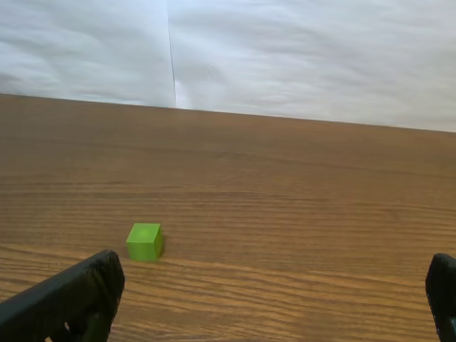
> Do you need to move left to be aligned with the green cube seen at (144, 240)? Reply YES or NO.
YES
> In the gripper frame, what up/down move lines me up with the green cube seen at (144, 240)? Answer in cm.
Shift 12.5 centimetres down.
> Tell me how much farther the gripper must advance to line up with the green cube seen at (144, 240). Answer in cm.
Something like 15.8 centimetres.
